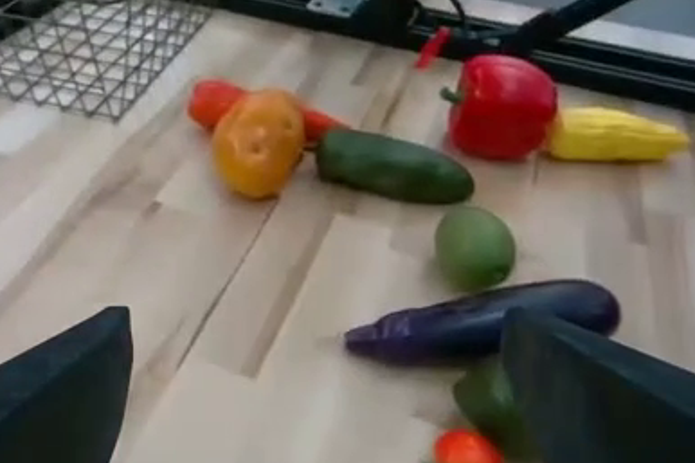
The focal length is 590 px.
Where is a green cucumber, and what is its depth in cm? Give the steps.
Position in the image: (393, 168)
Edge pixels: (316, 148), (472, 189)
Size in pixels = √((472 − 316)² + (189 − 148)²) = 161 px
True size ≈ 12.2 cm
Depth = focal length × true size ÷ size in pixels = 590 × 12.2 ÷ 161 = 44.7 cm
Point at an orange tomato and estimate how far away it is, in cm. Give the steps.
Position in the image: (260, 136)
Edge pixels: (259, 90), (259, 197)
Size in pixels = 197 − 90 = 107 px
True size ≈ 8.3 cm
Depth = focal length × true size ÷ size in pixels = 590 × 8.3 ÷ 107 = 45.8 cm
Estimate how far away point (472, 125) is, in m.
0.470
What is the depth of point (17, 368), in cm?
7.9
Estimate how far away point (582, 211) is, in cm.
44.8
